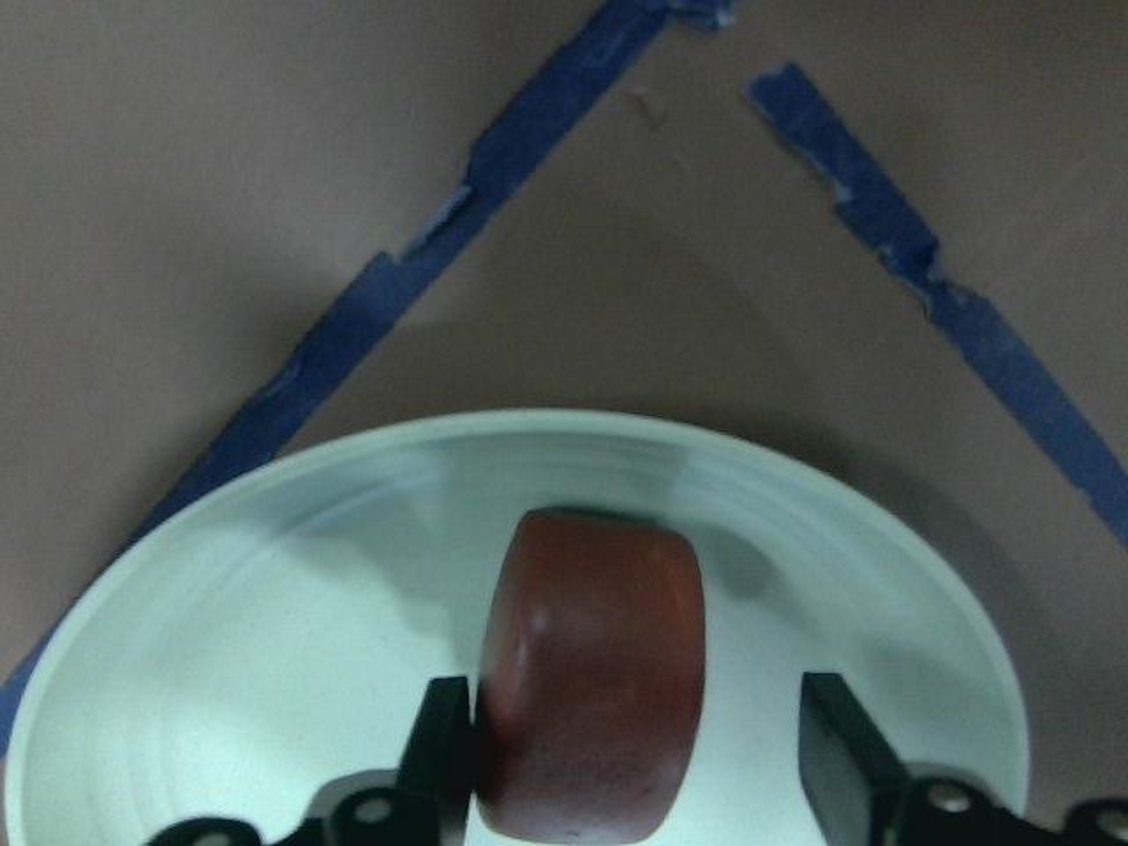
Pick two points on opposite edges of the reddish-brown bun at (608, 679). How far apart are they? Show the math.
Real span ≈ 3.8 cm
Edge pixels: (479, 671), (703, 685)
Apparent span = √((703 − 479)² + (685 − 671)²) = 224 px
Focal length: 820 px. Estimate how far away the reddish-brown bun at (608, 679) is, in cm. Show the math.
Depth = focal length × real span / apparent span = 820 × 3.8 / 224 = 13.9 cm
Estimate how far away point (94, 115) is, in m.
0.13
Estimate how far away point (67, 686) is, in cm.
14.5
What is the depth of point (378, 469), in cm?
14.0
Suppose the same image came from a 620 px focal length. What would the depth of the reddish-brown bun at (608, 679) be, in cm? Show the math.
Depth = focal length × real span / apparent span = 620 × 3.8 / 224 = 10.5 cm
